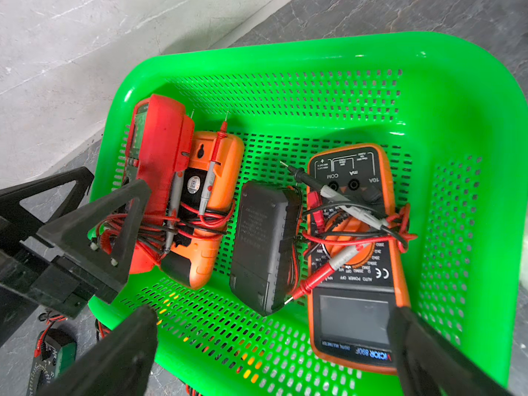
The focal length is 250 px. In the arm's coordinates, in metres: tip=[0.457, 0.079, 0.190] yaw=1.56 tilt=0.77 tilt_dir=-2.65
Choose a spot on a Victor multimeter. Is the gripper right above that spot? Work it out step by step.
Victor multimeter: at (353, 301)
Going straight down, the gripper lands at: (341, 268)
Offset right in the picture ≈ 0.007 m
Offset up in the picture ≈ -0.024 m
Picture right, in the arm's axes = (cos(yaw), sin(yaw)) = (cos(1.56), sin(1.56)) = (0.011, 1.000)
Picture up, in the arm's axes = (-sin(yaw), cos(yaw)) = (-1.000, 0.011)
Move = offset right · picture right + offset up · picture up = 0.007 · (0.011, 1.000) + (-0.024) · (-1.000, 0.011) = (0.024, 0.007) m
Goal = tip + move = (0.457, 0.079) + (0.024, 0.007) = (0.481, 0.086) m
Length of the move = √(0.024² + 0.007²) = 0.025 m
Lined up (within 0.02 m)? 0.025 ≥ 0.02, so no
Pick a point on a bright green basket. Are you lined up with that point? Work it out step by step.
Bright green basket: at (417, 93)
Going straight down, the gripper lands at: (341, 268)
Offset right in the picture ≈ 0.066 m
Offset up in the picture ≈ 0.125 m
Picture right, in the arm's axes = (cos(yaw), sin(yaw)) = (cos(1.56), sin(1.56)) = (0.011, 1.000)
Picture up, in the arm's axes = (-sin(yaw), cos(yaw)) = (-1.000, 0.011)
Move = offset right · picture right + offset up · picture up = 0.066 · (0.011, 1.000) + 0.125 · (-1.000, 0.011) = (-0.124, 0.067) m
Goal = tip + move = (0.457, 0.079) + (-0.124, 0.067) = (0.333, 0.146) m
Length of the move = √((-0.124)² + 0.067²) = 0.141 m
Lined up (within 0.02 m)? 0.141 ≥ 0.02, so no
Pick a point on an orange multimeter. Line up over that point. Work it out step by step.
Orange multimeter: at (188, 262)
Going straight down, the gripper lands at: (341, 268)
Offset right in the picture ≈ -0.166 m
Offset up in the picture ≈ -0.005 m (measured parallel to the ground, though from here the point appears above the landing spot)
Picture right, in the arm's axes = (cos(yaw), sin(yaw)) = (cos(1.56), sin(1.56)) = (0.011, 1.000)
Picture up, in the arm's axes = (-sin(yaw), cos(yaw)) = (-1.000, 0.011)
Move = offset right · picture right + offset up · picture up = -0.166 · (0.011, 1.000) + (-0.005) · (-1.000, 0.011) = (0.003, -0.166) m
Goal = tip + move = (0.457, 0.079) + (0.003, -0.166) = (0.460, -0.087) m
Length of the move = √(0.003² + (-0.166)²) = 0.166 m
Lined up already (within 0.02 m)? 0.166 ≥ 0.02, so no
